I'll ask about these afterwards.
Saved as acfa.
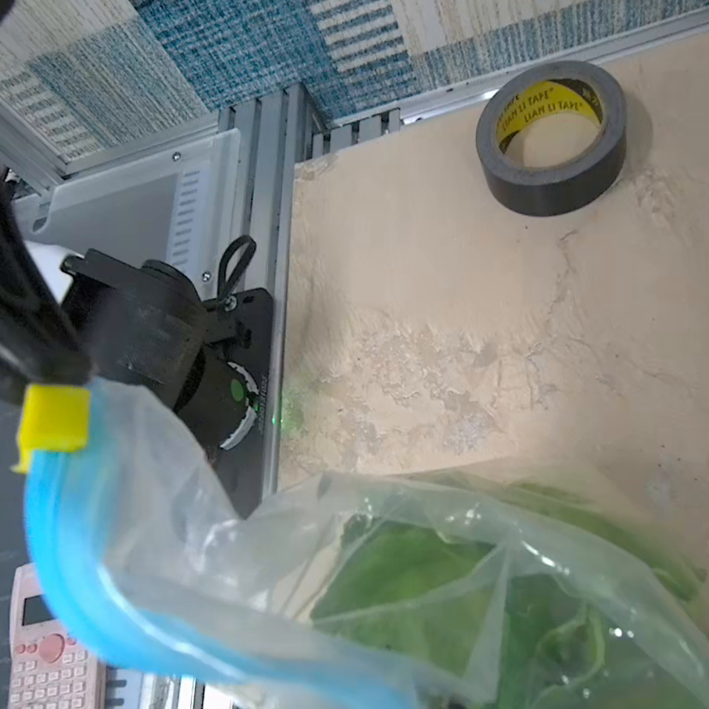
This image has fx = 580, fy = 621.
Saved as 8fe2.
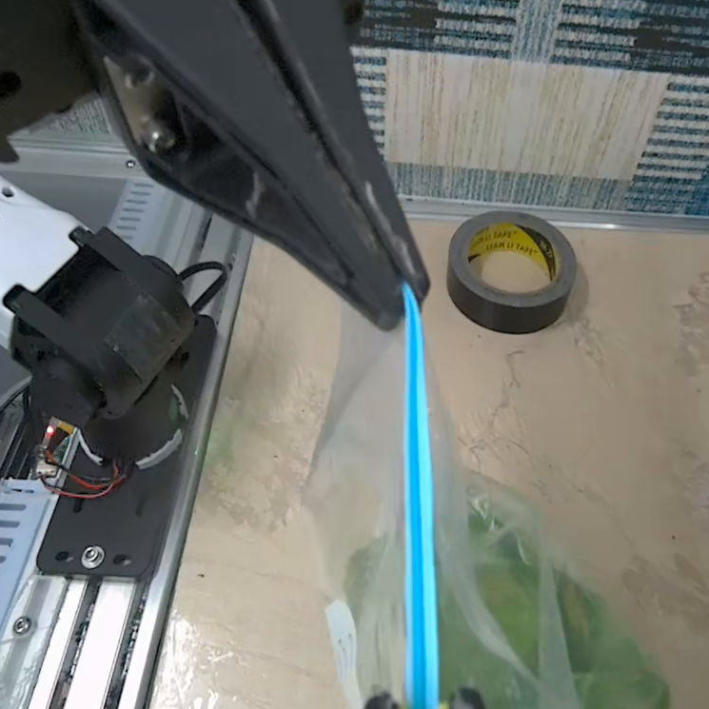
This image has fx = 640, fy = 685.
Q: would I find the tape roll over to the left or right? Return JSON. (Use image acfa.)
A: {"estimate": "right"}
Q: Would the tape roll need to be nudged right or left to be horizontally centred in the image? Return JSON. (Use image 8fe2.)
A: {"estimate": "left"}
